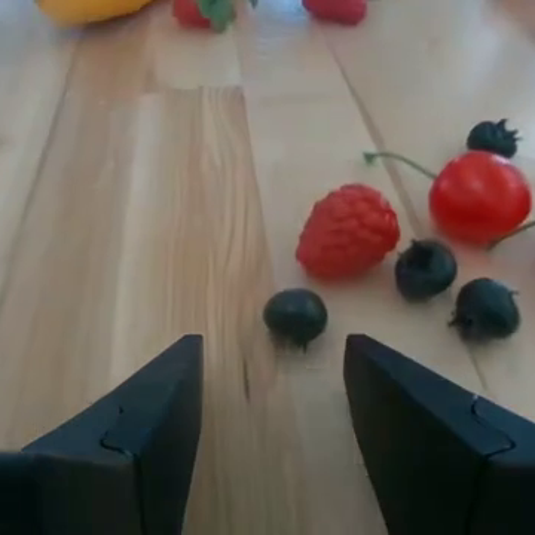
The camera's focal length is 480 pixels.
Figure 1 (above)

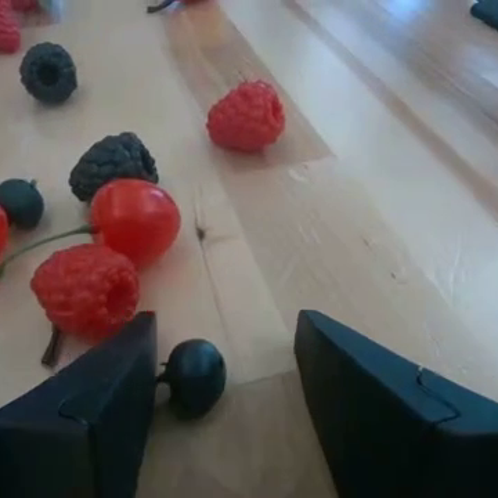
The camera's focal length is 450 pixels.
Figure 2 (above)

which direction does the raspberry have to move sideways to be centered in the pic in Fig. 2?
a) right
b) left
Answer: a)
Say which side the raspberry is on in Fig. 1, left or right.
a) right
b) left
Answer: a)
